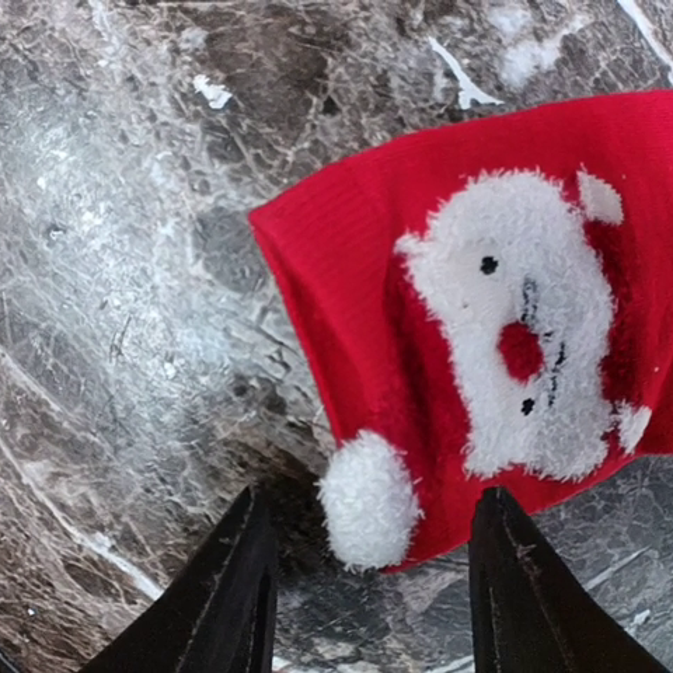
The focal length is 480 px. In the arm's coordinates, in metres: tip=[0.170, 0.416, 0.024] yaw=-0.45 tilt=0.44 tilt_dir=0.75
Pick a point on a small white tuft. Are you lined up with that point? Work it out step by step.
Small white tuft: pixel (368, 497)
Where the gripper would land: (378, 509)
Error right in the picture ≈ -0.002 m
Error up in the picture ≈ 0.006 m
Picture right, in the arm's axes = (cos(yaw), sin(yaw)) = (cos(-0.45), sin(-0.45)) = (0.900, -0.435)
Picture up, in the arm's axes = (-sin(yaw), cos(yaw)) = (0.435, 0.900)
Move = error right × picture right + error up × picture up = -0.002 × (0.900, -0.435) + 0.006 × (0.435, 0.900) = (0.001, 0.006) m
Goal = tip + move = (0.170, 0.416) + (0.001, 0.006) = (0.171, 0.422) m
Length of the move = √(0.001² + 0.006²) = 0.006 m
Lined up (within 0.02 m)? 0.006 < 0.02, so yes
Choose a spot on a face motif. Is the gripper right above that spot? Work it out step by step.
Face motif: pixel (505, 272)
Where the gripper would land: (378, 509)
Error right in the picture ≈ 0.022 m
Error up in the picture ≈ 0.041 m
Picture right, in the arm's axes = (cos(yaw), sin(yaw)) = (cos(-0.45), sin(-0.45)) = (0.900, -0.435)
Picture up, in the arm's axes = (-sin(yaw), cos(yaw)) = (0.435, 0.900)
Move = error right × picture right + error up × picture up = 0.022 × (0.900, -0.435) + 0.041 × (0.435, 0.900) = (0.038, 0.027) m
Goal = tip + move = (0.170, 0.416) + (0.038, 0.027) = (0.208, 0.443) m
Length of the move = √(0.038² + 0.027²) = 0.047 m
Lined up (within 0.02 m)? 0.047 ≥ 0.02, so no
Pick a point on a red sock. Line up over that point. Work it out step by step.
Red sock: pixel (540, 297)
Where the gripper would land: (378, 509)
Error right in the picture ≈ 0.030 m
Error up in the picture ≈ 0.037 m
Picture right, in the arm's axes = (cos(yaw), sin(yaw)) = (cos(-0.45), sin(-0.45)) = (0.900, -0.435)
Picture up, in the arm's axes = (-sin(yaw), cos(yaw)) = (0.435, 0.900)
Move = error right × picture right + error up × picture up = 0.030 × (0.900, -0.435) + 0.037 × (0.435, 0.900) = (0.043, 0.020) m
Goal = tip + move = (0.170, 0.416) + (0.043, 0.020) = (0.213, 0.436) m
Length of the move = √(0.043² + 0.020²) = 0.047 m
Lined up to begin with (within 0.02 m)? 0.047 ≥ 0.02, so no
